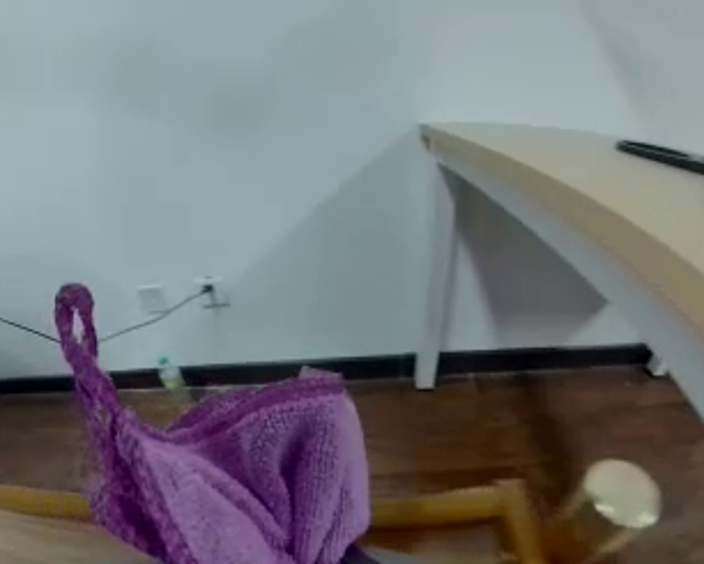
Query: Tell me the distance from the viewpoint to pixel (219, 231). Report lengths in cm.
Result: 83.8
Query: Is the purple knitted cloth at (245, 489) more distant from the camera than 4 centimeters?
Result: Yep.
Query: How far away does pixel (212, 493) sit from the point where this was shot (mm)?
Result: 70
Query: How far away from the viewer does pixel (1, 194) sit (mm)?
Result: 723
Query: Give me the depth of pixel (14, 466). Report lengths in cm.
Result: 74.4
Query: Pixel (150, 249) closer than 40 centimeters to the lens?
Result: Nope.
